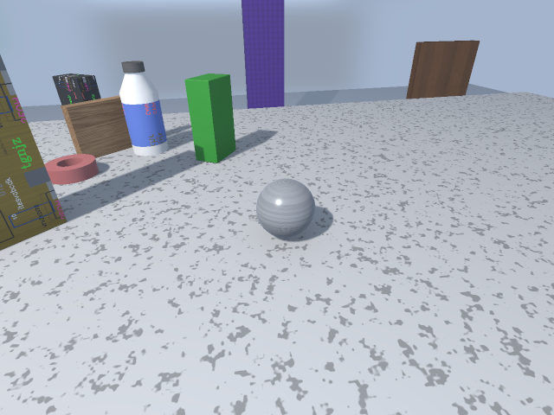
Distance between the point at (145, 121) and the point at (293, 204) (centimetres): 32 centimeters
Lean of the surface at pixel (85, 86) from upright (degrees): 0 deg
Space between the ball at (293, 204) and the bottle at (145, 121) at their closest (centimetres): 27 centimeters
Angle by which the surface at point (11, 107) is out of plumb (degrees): 0 deg
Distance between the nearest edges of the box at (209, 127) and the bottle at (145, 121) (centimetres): 7 centimeters
